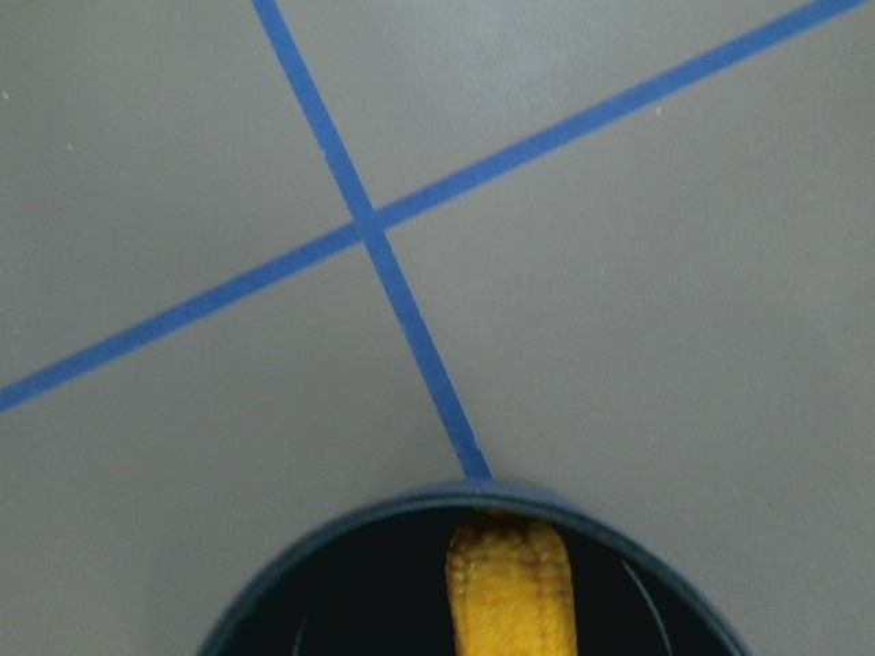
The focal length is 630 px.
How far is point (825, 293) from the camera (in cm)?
27.4
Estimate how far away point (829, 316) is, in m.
0.272
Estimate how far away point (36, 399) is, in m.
0.307
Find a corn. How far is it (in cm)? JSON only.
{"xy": [509, 567], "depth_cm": 23.1}
